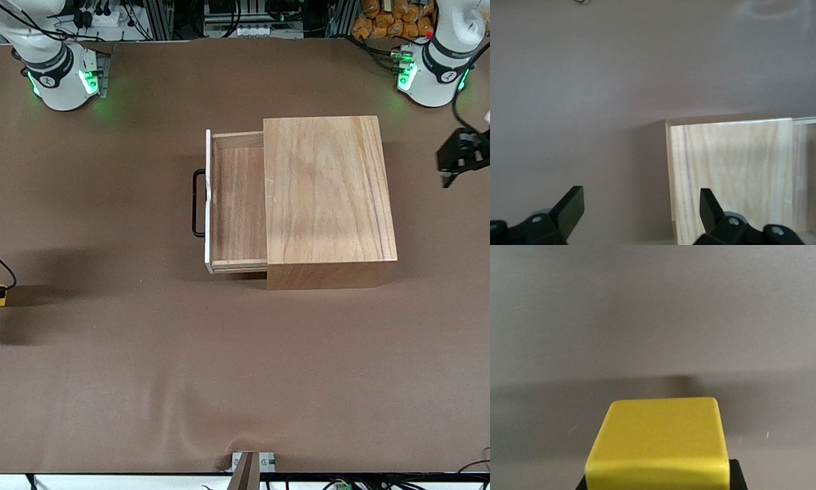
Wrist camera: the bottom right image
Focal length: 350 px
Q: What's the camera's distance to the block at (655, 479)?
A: Along the camera's viewing axis, the block at (655, 479) is 12 centimetres out.
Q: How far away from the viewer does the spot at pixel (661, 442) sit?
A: The camera is separated from the spot at pixel (661, 442) by 13 centimetres.
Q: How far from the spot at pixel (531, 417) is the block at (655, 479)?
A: Taking depth into account, the block at (655, 479) and the spot at pixel (531, 417) are 11 centimetres apart.
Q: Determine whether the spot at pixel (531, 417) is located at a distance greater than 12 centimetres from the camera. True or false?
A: True
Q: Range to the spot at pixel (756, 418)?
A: The distance between the lens and the spot at pixel (756, 418) is 19 centimetres.
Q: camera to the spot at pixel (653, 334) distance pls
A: The camera sees the spot at pixel (653, 334) at a depth of 18 centimetres.
